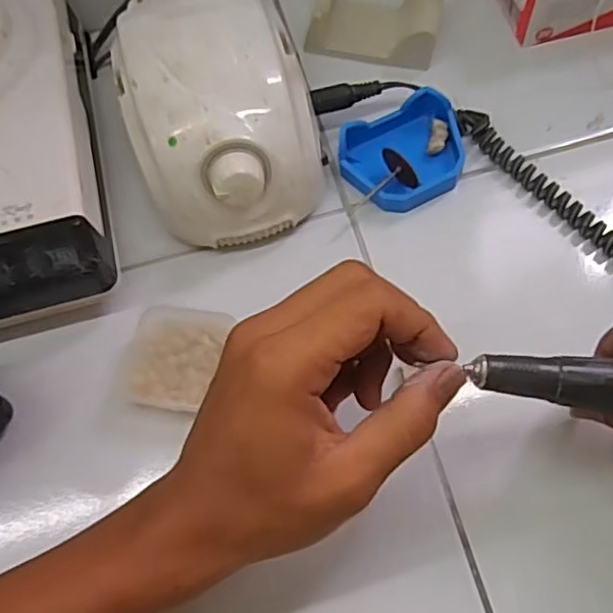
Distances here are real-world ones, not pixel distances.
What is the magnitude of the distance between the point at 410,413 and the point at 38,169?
0.234 m

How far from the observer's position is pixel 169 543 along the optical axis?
0.263 metres

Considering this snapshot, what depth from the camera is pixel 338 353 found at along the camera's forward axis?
0.250 m

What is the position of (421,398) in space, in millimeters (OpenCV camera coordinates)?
(48, 38, 261)

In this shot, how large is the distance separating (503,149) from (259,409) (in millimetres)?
252

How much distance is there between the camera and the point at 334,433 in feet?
0.861

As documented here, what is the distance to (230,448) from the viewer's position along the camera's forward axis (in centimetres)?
25.6

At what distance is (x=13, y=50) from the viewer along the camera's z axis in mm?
378

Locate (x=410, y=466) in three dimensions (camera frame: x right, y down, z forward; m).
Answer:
(0.056, 0.085, 0.340)

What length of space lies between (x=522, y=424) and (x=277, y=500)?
6.21 inches

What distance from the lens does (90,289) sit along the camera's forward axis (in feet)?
1.162

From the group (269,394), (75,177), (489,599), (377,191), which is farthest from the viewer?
(377,191)

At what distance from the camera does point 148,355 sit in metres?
0.372

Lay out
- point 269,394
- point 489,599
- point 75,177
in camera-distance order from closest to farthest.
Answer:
point 269,394 < point 489,599 < point 75,177

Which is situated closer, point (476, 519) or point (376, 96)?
point (476, 519)

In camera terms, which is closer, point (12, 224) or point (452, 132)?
point (12, 224)

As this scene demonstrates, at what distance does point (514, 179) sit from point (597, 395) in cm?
17.4

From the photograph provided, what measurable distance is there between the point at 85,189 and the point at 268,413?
18.3cm

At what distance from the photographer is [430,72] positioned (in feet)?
1.441

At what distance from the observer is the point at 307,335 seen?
24.9cm

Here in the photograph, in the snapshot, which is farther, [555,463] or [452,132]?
[452,132]

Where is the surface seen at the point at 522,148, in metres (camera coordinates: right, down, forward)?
(0.143, -0.104, 0.409)

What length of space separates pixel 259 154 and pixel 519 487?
0.226 m
